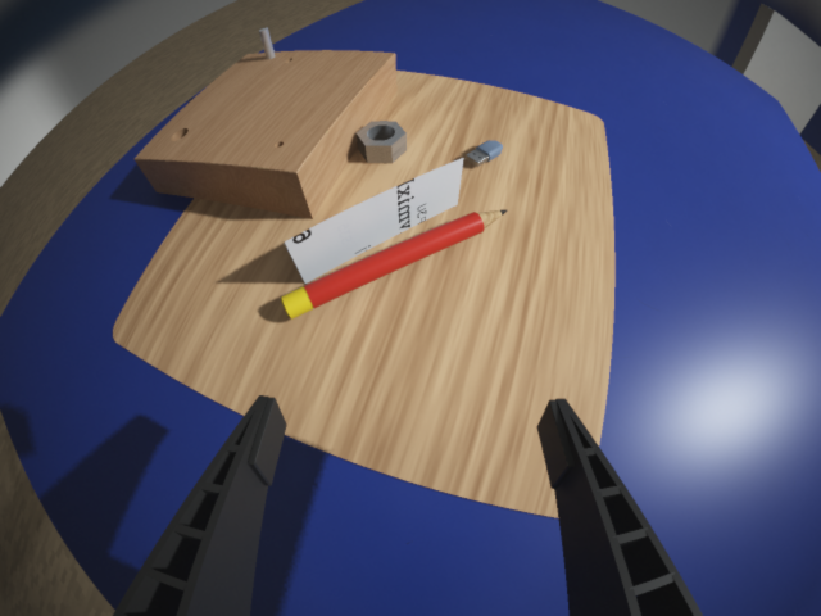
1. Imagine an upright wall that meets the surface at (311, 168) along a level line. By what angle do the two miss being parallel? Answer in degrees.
0
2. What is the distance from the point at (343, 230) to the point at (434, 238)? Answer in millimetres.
51
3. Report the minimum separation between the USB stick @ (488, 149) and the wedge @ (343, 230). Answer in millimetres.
32
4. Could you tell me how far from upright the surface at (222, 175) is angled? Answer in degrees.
0
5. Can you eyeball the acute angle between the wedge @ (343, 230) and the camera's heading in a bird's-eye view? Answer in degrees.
58
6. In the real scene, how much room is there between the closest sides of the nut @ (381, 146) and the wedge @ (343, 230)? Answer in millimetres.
23
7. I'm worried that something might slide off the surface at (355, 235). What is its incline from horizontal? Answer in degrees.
90
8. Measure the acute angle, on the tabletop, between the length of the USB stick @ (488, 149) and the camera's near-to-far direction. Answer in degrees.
49
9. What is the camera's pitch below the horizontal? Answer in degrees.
64
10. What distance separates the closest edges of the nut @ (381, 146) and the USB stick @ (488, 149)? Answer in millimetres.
45
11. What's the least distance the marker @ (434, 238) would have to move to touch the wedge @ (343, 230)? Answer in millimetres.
7
